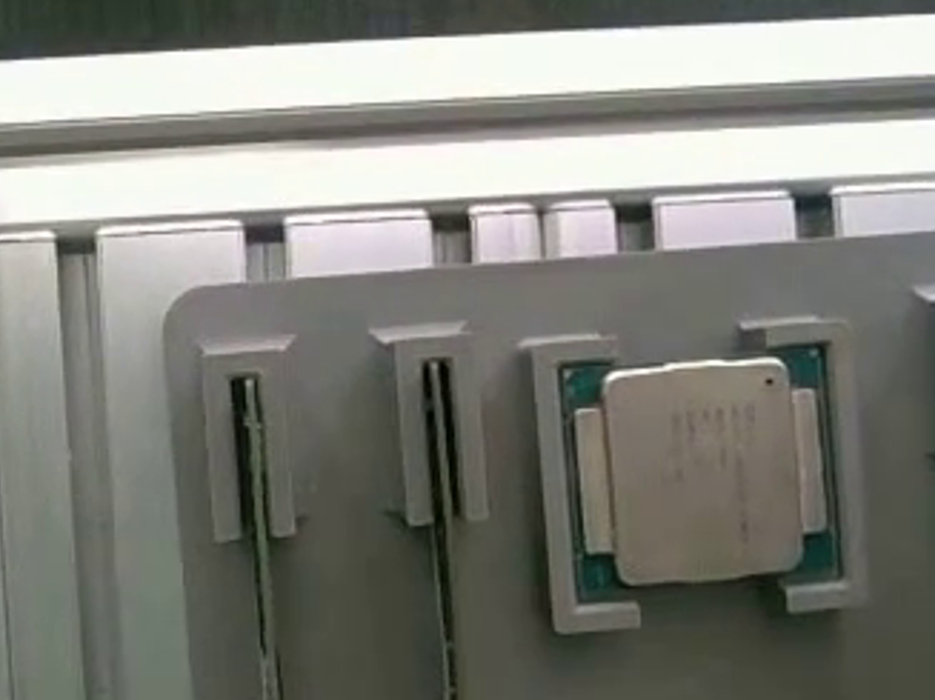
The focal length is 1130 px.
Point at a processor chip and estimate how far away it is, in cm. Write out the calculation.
Position in the image: (699, 430)
Endpoints: (695, 365), (712, 579)
Size in the image = √((712 − 695)² + (579 − 365)²) = 215 px
Physical size ≈ 4.2 cm
Distance from the camera = focal length × physical size / size in the image = 1130 × 4.2 / 215 = 22.1 cm
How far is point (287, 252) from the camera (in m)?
0.241
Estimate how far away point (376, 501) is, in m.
0.231
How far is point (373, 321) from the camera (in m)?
0.234
